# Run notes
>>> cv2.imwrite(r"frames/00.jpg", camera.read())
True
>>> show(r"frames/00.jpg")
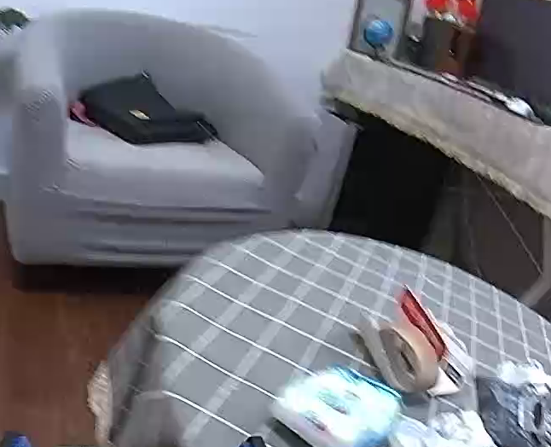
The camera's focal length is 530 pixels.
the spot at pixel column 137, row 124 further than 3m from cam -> No.
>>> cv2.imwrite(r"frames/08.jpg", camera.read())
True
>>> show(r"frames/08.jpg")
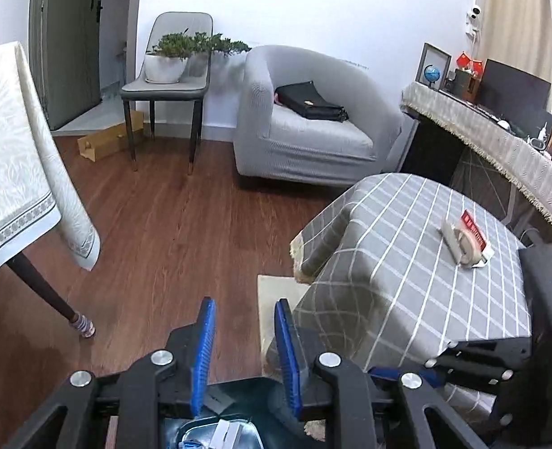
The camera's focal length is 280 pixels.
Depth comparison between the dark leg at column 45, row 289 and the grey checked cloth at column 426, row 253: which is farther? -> The dark leg.
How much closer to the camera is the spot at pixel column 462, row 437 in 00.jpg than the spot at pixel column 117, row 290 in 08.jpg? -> 0.467m.
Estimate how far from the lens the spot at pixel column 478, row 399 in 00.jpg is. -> 0.321m.
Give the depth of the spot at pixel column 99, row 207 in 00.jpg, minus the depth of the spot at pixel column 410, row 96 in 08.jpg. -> -0.427m.
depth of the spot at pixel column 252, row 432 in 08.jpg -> 0.509m.
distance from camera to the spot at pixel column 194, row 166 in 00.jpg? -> 1.205m.
